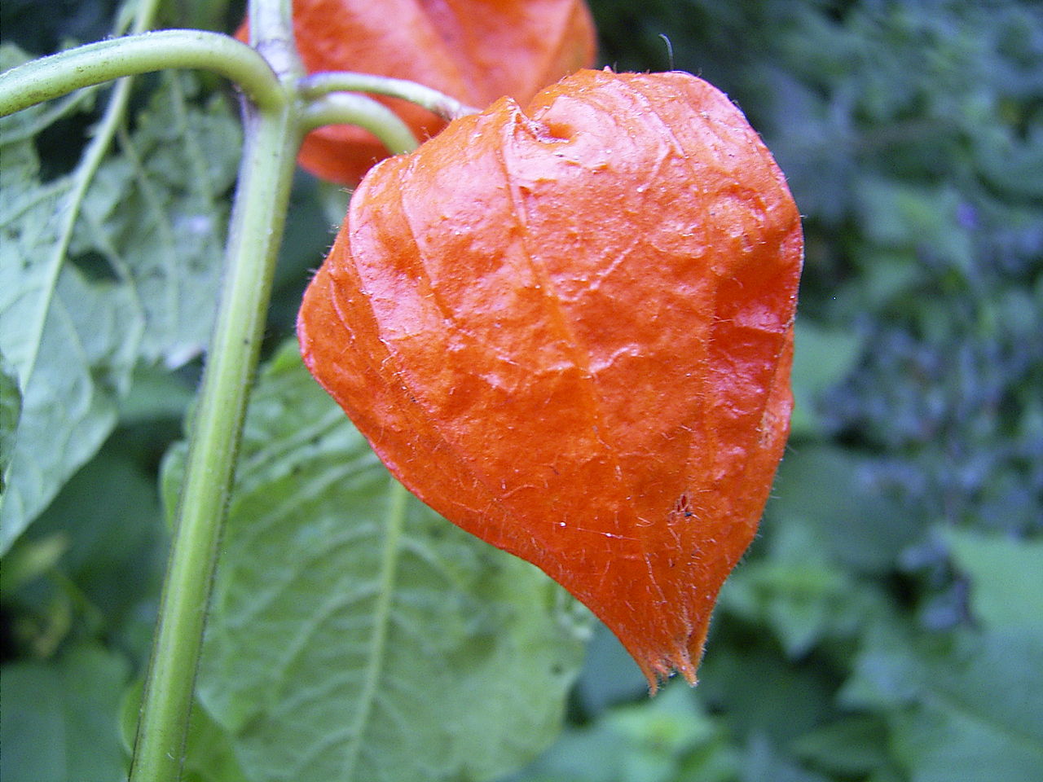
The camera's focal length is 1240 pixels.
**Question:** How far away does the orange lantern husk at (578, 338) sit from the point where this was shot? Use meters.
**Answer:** 0.101 metres

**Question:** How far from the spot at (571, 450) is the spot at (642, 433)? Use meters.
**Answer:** 0.006 metres

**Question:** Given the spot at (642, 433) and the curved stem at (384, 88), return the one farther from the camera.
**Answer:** the curved stem at (384, 88)

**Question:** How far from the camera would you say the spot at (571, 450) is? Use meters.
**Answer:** 0.103 metres

